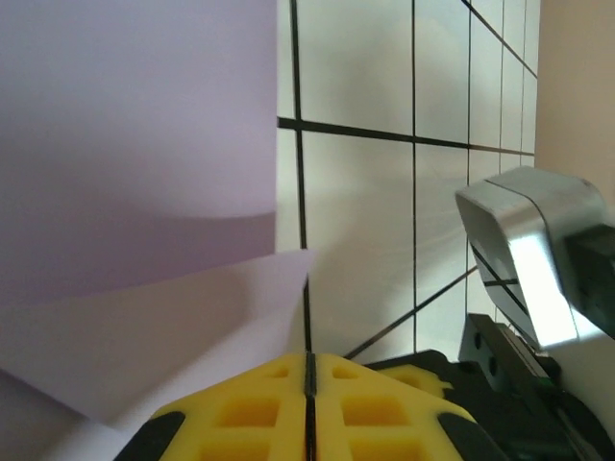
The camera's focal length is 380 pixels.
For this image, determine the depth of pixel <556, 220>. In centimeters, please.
8.7

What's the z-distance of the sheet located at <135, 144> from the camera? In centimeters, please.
9.2

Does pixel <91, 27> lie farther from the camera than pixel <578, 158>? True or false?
false

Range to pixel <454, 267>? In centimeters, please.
27.8

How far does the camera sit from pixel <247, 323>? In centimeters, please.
12.4

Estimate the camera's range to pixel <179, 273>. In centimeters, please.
10.3

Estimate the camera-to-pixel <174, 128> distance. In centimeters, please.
10.0

